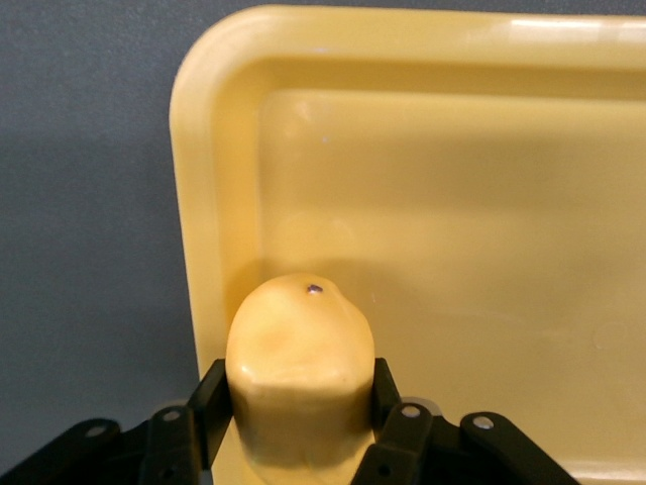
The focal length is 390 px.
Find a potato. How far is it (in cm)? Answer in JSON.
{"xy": [300, 359], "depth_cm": 12.8}
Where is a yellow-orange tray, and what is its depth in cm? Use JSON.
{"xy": [454, 232], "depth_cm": 17.4}
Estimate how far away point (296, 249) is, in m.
0.177
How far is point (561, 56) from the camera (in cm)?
13.1
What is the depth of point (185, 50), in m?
0.151
